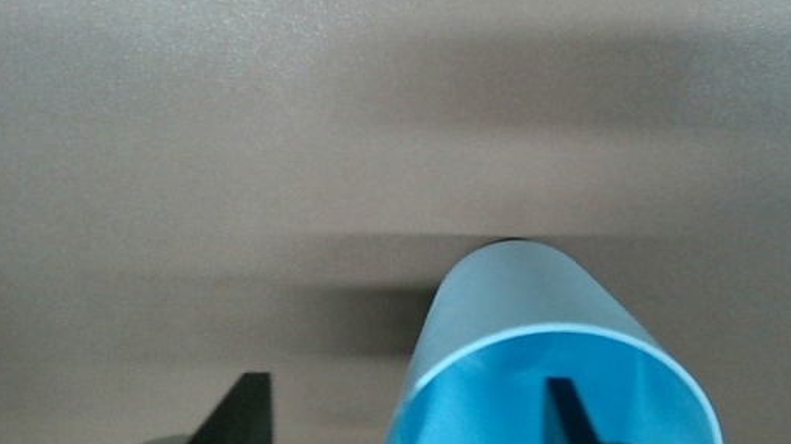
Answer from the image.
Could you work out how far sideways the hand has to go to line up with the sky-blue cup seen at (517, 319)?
right 1 inch
